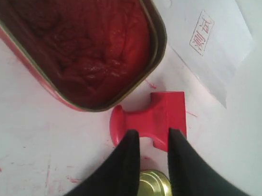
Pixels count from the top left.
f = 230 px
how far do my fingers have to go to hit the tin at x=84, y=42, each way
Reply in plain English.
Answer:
From the current fingertip position, the tin at x=84, y=42 is reached by moving 4.0cm left, 4.6cm up and 3.6cm forward.
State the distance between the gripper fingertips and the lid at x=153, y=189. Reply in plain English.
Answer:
Straight-line range from the fingertips to the lid at x=153, y=189: 7.0cm.
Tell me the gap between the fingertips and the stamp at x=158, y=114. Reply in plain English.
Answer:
Right now, the stamp at x=158, y=114 is 4.2cm from the gripper tips.
